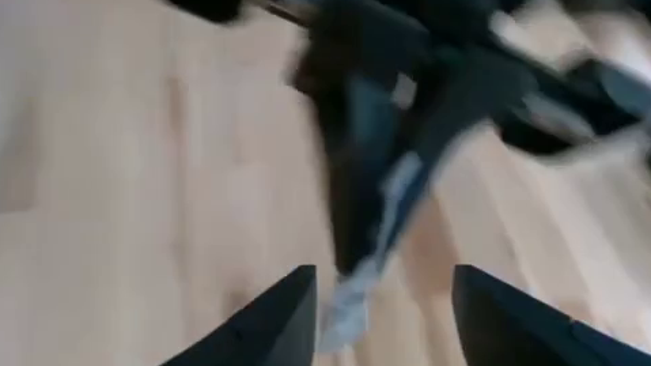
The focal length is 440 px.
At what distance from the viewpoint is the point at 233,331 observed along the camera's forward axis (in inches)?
2.78

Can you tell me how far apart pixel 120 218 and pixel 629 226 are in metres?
0.369

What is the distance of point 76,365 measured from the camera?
0.237 meters

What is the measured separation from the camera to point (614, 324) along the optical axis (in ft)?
0.928

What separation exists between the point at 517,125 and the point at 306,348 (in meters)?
0.146

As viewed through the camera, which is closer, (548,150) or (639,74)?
(548,150)

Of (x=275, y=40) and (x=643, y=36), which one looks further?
(x=643, y=36)

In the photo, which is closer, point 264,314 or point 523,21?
point 264,314

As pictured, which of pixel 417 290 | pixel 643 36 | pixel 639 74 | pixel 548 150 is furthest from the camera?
pixel 643 36

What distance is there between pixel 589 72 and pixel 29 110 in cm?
34.4

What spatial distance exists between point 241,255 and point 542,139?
187 millimetres

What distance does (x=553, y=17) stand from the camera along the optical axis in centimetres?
45.7

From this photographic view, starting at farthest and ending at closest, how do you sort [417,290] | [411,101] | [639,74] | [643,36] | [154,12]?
[643,36], [639,74], [154,12], [417,290], [411,101]

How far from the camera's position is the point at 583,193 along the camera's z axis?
339 mm

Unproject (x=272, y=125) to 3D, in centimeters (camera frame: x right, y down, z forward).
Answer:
(-3.9, -4.3, 33.9)

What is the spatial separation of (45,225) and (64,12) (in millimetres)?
195

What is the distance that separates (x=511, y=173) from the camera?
341 mm

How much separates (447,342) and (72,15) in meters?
0.381

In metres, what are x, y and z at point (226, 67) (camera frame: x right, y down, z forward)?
(-0.079, -0.092, 0.365)

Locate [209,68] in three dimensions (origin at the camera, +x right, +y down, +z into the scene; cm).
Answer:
(-9.1, -9.0, 36.2)

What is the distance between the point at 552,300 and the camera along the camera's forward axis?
0.288 meters

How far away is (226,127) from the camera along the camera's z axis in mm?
333

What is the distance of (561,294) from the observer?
290mm
